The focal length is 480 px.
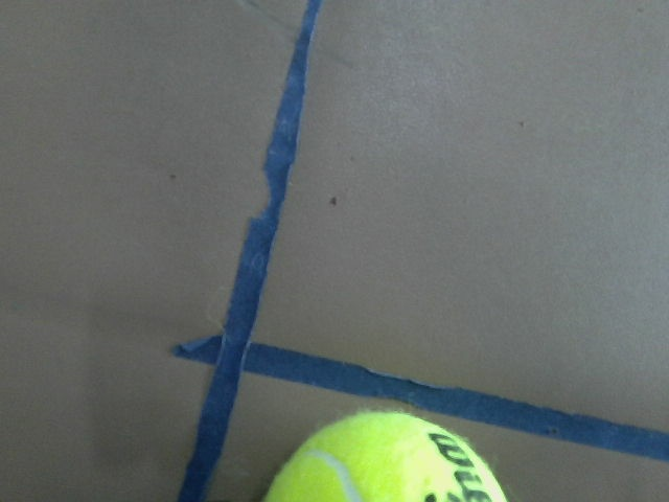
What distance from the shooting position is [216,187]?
16.5 cm

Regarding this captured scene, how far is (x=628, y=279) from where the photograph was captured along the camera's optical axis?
174 mm

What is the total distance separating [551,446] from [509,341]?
0.039 m

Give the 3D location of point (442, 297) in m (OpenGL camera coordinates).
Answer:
(0.037, -0.017, -0.168)

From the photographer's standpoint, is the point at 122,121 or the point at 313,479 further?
the point at 122,121

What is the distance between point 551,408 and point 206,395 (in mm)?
119

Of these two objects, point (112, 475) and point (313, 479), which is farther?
point (112, 475)

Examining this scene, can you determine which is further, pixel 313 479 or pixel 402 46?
pixel 402 46

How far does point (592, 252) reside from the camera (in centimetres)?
17.4

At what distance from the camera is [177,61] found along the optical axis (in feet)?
0.550

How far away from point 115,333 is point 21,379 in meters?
0.033

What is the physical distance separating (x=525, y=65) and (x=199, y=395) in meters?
0.164

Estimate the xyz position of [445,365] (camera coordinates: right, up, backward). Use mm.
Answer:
(38, -40, -167)

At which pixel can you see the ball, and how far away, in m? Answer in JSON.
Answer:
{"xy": [381, 460], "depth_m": 0.115}

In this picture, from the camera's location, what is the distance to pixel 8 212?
160mm

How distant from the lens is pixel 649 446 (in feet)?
0.559

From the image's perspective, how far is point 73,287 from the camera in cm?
15.9

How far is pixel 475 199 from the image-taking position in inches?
6.77
